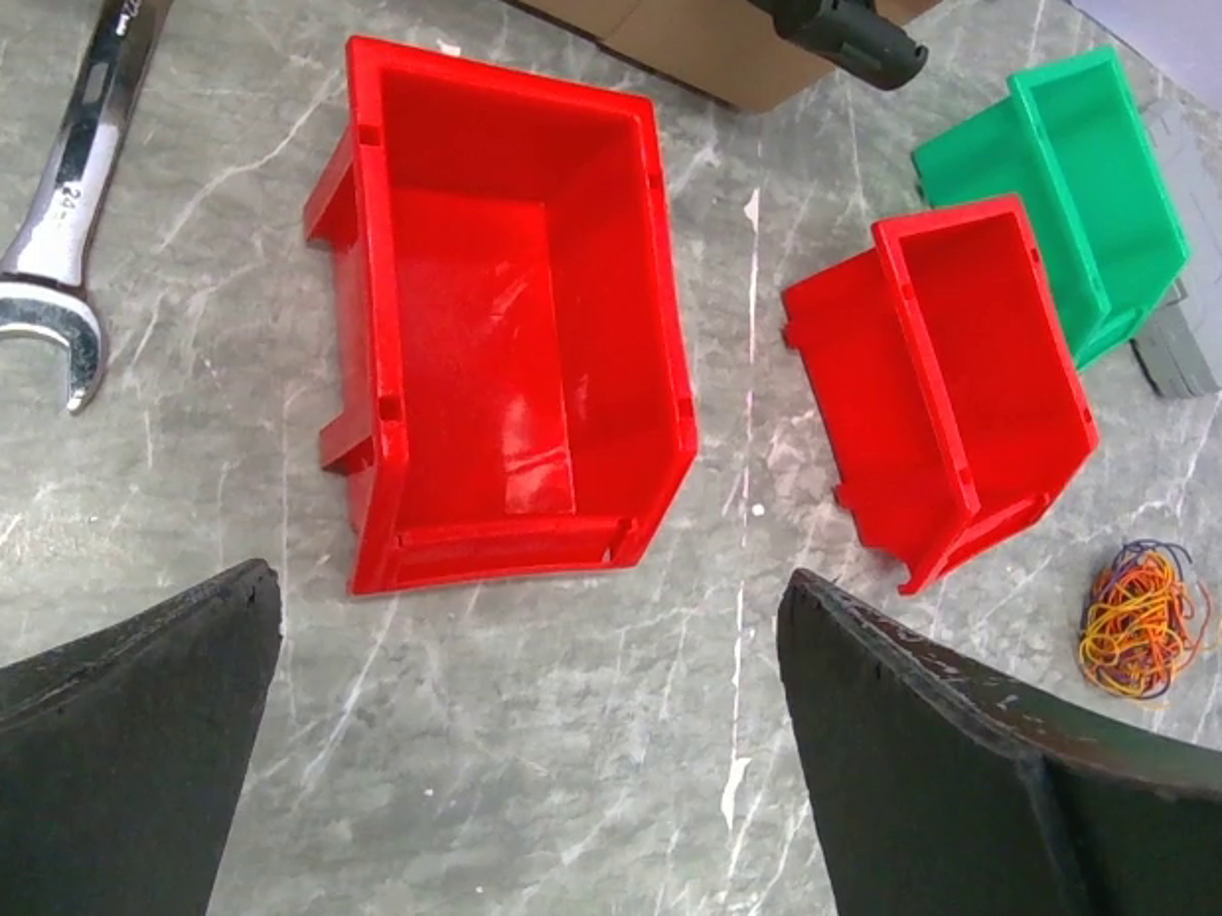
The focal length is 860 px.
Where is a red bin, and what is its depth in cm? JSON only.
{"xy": [510, 443], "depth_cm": 36.6}
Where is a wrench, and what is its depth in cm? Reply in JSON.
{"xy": [26, 301], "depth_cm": 28.0}
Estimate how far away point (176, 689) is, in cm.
10.8
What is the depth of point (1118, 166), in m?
0.531
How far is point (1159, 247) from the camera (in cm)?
53.1
